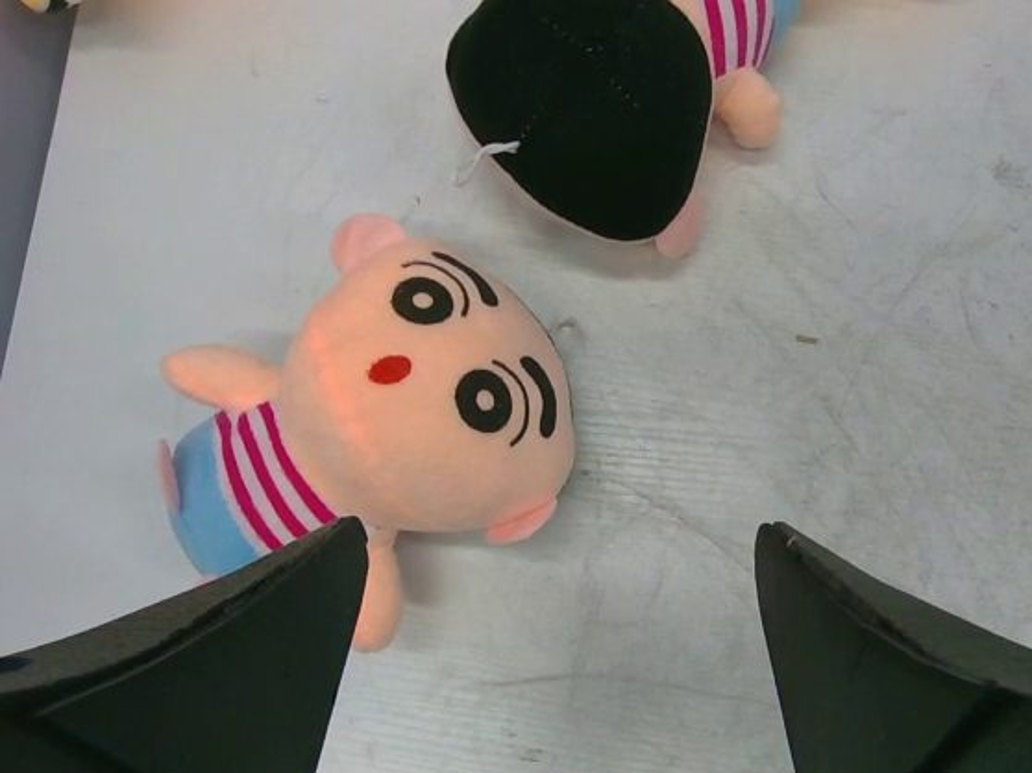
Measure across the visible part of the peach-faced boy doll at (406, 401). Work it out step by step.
Real size ≈ 16.1 cm
Edge pixels: (195, 563), (527, 310)
Apparent size = √((527 - 195)² + (563 - 310)²) = 417 px
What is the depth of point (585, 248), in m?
0.352
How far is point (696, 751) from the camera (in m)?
0.326
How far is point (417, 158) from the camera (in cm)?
36.0
